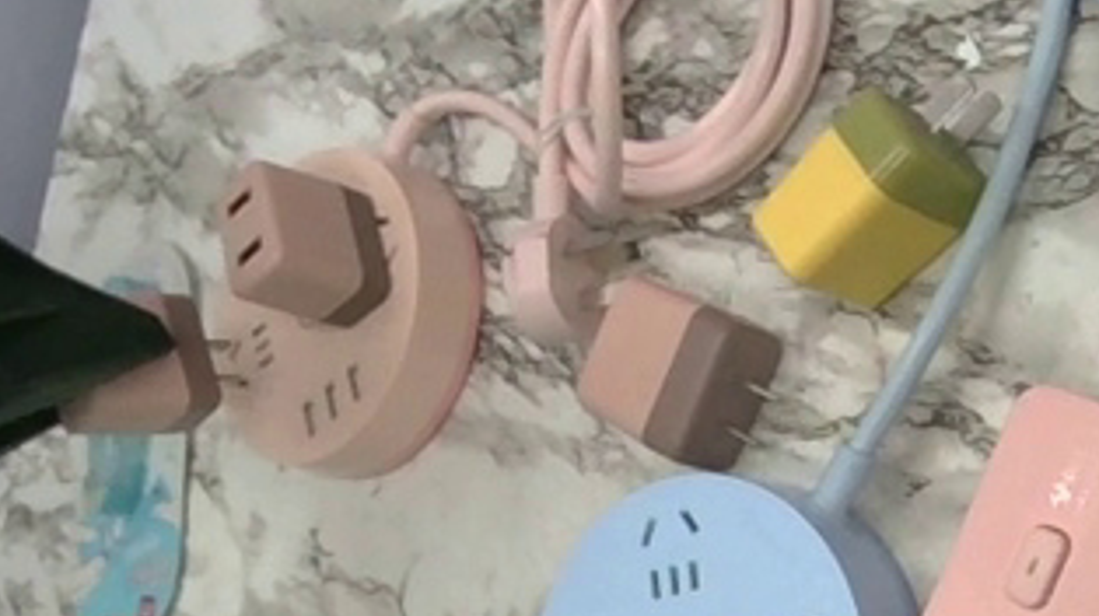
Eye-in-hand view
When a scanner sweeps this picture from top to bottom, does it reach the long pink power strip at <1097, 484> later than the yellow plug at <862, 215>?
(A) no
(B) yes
(B) yes

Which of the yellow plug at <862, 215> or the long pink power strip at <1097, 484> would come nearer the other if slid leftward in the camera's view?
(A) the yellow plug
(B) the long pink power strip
(B) the long pink power strip

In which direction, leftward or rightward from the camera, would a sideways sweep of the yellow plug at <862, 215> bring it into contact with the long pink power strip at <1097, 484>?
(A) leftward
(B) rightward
(B) rightward

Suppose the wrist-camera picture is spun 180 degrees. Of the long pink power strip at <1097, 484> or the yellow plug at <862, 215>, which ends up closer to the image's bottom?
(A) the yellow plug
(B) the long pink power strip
(A) the yellow plug

